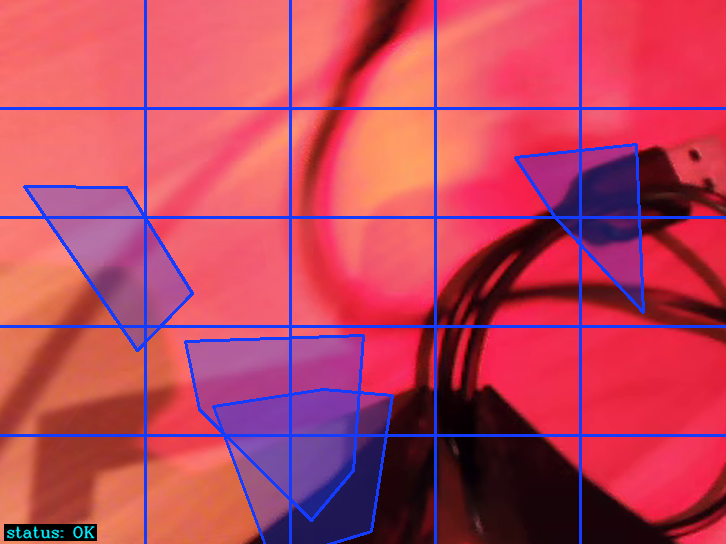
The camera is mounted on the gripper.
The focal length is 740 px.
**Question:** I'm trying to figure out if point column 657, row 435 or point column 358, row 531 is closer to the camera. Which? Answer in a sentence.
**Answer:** Point column 358, row 531 is nearer the lens.

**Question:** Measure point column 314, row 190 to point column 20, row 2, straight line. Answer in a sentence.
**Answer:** My estimate is 59 mm.

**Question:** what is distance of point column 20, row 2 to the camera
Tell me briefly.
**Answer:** 134 mm from the camera.

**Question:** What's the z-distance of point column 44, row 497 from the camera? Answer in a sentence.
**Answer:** Its depth is about 136 mm.

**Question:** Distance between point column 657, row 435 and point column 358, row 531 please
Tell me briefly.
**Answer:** Somewhere around 90 mm.

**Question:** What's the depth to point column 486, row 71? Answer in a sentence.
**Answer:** It's roughly 147 mm from the lens.

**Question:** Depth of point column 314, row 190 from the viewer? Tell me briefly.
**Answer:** 143 mm from the camera.

